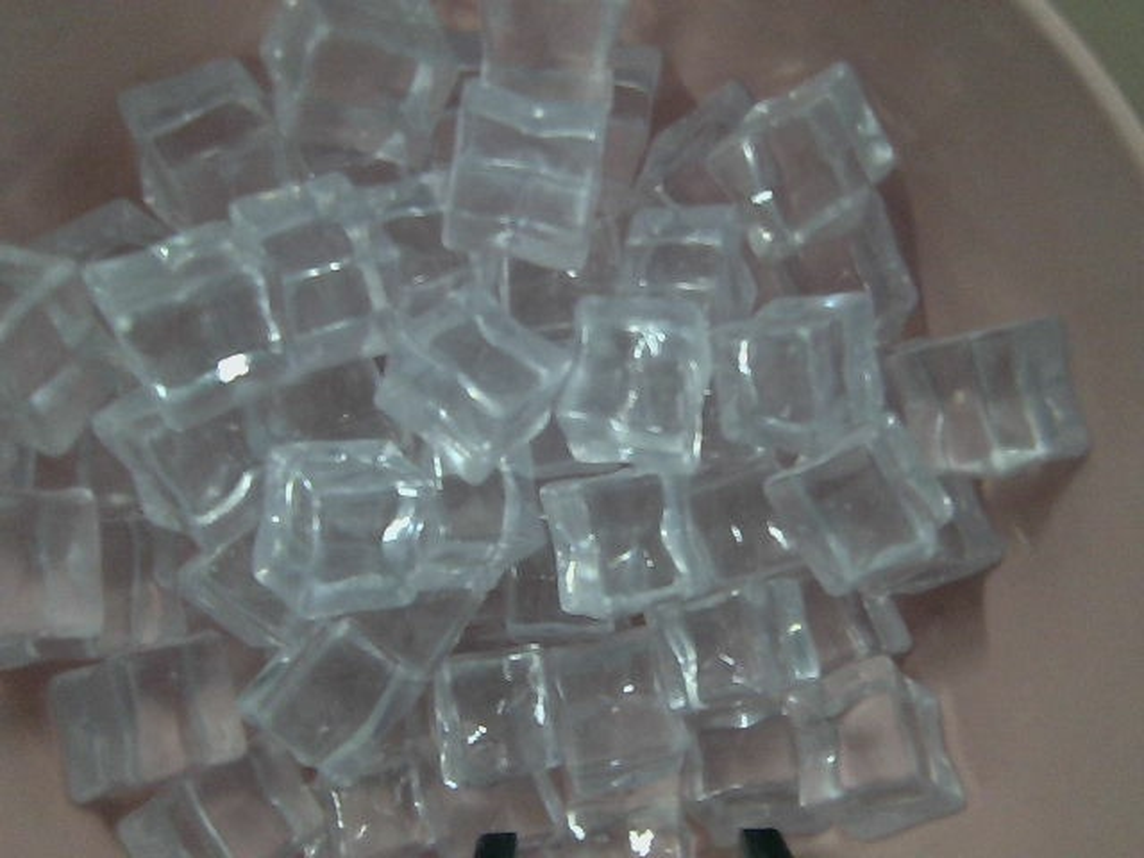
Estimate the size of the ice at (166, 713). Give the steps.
Physical size ≈ 3.1 cm
Edge pixels: (61, 741), (233, 697)
Apparent size = √((233 − 61)² + (741 − 697)²) = 178 px
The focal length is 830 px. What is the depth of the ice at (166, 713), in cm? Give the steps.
Distance = focal length × physical size / apparent size = 830 × 3.1 / 178 = 14.5 cm
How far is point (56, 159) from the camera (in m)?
0.141
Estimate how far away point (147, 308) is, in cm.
13.7
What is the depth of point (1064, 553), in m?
0.144
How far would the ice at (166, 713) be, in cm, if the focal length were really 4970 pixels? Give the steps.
Distance = focal length × physical size / apparent size = 4970 × 3.1 / 178 = 86.6 cm
